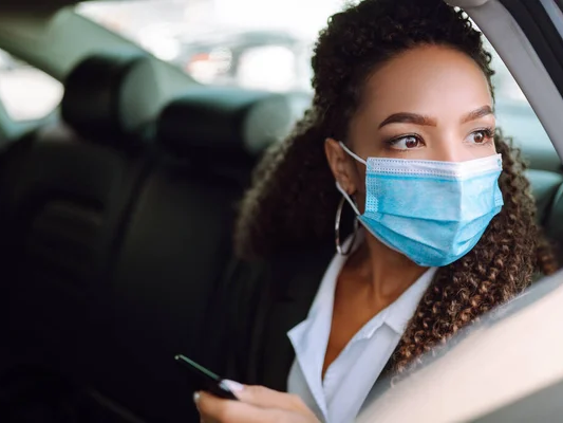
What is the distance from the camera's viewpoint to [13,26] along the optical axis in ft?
8.25

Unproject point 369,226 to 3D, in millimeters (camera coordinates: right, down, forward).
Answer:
(127, 22, 1143)

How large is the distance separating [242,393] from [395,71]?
483 millimetres

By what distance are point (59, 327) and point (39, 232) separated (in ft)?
1.08

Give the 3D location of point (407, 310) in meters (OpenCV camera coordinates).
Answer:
(0.18, 0.14, 1.13)

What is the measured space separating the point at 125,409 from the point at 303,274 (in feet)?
2.47

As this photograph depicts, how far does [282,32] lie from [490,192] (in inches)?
41.4

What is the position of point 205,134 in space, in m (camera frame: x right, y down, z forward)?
(-0.18, -0.18, 1.89)

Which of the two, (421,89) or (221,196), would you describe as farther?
(221,196)

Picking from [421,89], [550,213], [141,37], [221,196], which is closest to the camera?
[421,89]

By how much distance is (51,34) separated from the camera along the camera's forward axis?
8.25ft

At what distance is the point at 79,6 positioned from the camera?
2.31 meters

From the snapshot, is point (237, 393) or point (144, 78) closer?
point (237, 393)

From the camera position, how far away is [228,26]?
2253 mm

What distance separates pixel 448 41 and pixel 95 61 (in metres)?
1.42

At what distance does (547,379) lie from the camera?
0.87m

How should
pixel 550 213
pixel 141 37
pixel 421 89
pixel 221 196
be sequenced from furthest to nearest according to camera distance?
pixel 141 37 > pixel 221 196 > pixel 550 213 > pixel 421 89

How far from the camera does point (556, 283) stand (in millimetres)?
963

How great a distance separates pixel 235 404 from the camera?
1051 millimetres

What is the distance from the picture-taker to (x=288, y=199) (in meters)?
1.50

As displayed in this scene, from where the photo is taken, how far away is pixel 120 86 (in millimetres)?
2130

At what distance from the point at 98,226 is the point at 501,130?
133 cm
